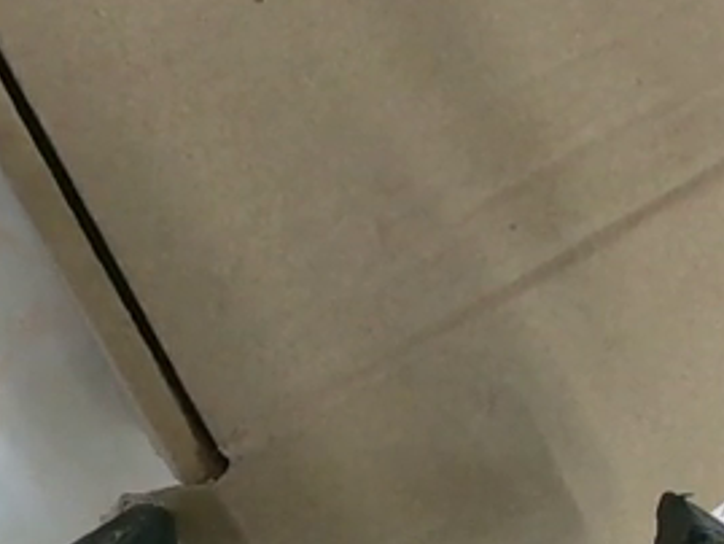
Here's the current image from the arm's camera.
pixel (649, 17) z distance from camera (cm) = 16.0
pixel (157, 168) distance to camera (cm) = 13.8
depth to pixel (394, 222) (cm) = 14.7
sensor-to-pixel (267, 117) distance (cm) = 14.3
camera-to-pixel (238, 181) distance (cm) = 14.1
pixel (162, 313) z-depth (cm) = 13.7
